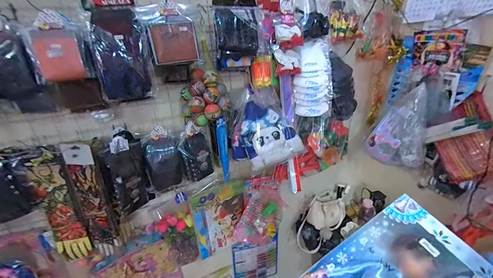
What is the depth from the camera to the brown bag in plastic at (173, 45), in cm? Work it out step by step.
Edge pixels: (151, 45), (196, 38)
Physical size parallel to the image plane ≈ 12.5 cm
Size in pixels = √((196 - 151)² + (45 - 38)²) = 46 px
Focal length ≈ 230 px
Depth = focal length · physical size / size in pixels = 230 · 12.5 / 46 = 62.5 cm
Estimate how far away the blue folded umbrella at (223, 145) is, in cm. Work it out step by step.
Edge pixels: (220, 116), (225, 182)
Physical size parallel to the image plane ≈ 24.6 cm
Size in pixels = √((225 - 220)² + (182 - 116)²) = 66 px
Depth = focal length · physical size / size in pixels = 230 · 24.6 / 66 = 85.7 cm
